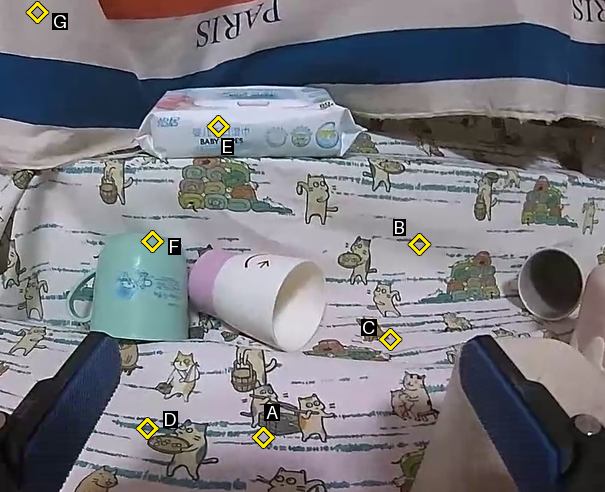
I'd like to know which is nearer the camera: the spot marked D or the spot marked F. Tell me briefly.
Looks like the spot marked D.
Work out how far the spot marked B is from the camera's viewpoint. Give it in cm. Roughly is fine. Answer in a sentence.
The depth is 43 cm.
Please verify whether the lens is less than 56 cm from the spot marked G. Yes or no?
Yes
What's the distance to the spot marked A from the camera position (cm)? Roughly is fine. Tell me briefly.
Somewhere near 23 cm.
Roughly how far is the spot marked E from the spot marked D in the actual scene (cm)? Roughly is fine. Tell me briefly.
About 26 cm apart.
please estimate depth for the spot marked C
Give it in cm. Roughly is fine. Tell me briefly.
36 cm from the camera.
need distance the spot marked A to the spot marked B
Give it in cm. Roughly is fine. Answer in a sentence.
That's roughly 28 cm.
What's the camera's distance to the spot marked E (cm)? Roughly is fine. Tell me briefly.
About 36 cm from the camera.
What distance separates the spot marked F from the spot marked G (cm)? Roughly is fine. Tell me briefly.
Around 25 cm.
